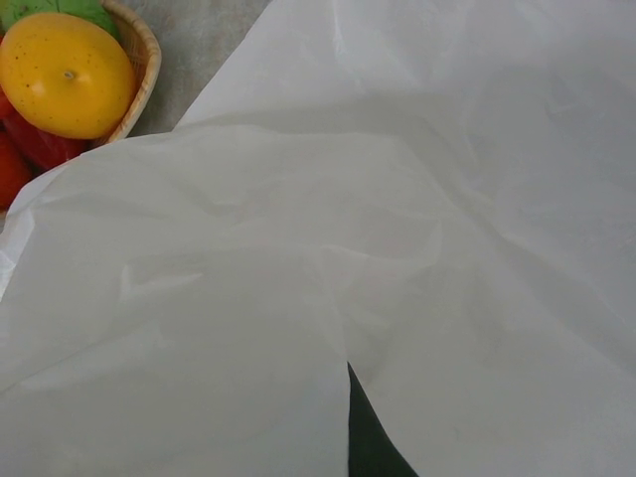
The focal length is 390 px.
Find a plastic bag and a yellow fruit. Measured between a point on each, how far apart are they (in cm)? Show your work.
Plastic bag: at (394, 193), depth: about 21.6 cm
Yellow fruit: at (67, 72), depth: about 22.9 cm
Difference across the image: about 20.6 cm
Depth difference = 22.9 - 21.6 = 1.3 cm
Total distance = sqrt(difference across the image^2 + depth difference^2) = sqrt(20.6^2 + 1.3^2) = 20.6 cm
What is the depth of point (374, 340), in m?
0.20
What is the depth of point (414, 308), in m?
0.20
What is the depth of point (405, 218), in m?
0.21
